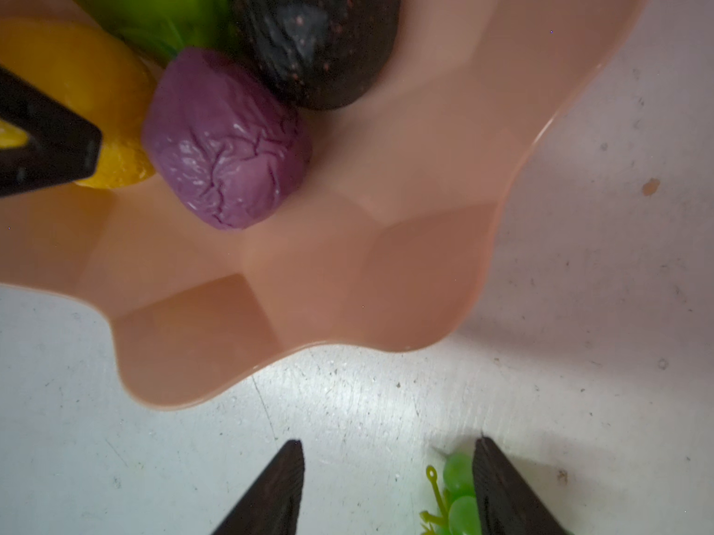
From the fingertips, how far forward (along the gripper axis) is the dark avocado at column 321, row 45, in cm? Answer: 6.0 cm in the pointing direction.
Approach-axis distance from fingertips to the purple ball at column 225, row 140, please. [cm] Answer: 4.9 cm.
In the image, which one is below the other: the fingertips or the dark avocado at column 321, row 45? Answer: In the image, the fingertips are below the dark avocado at column 321, row 45.
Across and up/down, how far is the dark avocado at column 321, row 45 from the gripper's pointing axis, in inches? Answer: Move 0.8 in left and 4.1 in up.
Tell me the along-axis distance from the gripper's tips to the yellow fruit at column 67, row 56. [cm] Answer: The yellow fruit at column 67, row 56 is 5.8 cm ahead.
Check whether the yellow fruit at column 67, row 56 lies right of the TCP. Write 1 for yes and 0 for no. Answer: 0
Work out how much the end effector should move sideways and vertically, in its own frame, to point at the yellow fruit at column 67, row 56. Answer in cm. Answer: Shift 10.1 cm left and 10.2 cm up.
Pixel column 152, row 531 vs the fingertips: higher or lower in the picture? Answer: Pixel column 152, row 531 is lower in the picture.
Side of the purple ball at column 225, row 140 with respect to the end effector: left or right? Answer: I'm going with left.
